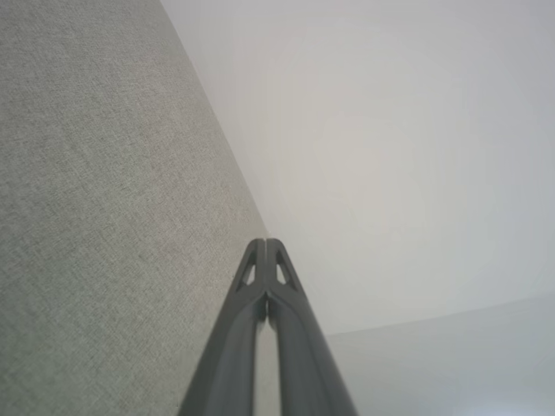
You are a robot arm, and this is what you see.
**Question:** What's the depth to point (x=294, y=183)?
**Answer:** 0.689 meters

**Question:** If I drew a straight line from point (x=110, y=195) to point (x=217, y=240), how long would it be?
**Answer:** 0.126 meters

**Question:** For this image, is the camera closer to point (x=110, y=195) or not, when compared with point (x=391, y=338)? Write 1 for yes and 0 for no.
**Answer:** 1

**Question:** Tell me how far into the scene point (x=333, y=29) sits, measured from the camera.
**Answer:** 0.534 meters

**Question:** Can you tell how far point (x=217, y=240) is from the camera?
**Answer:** 0.299 meters

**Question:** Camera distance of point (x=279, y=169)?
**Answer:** 0.677 meters

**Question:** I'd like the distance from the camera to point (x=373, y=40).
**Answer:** 0.533 meters

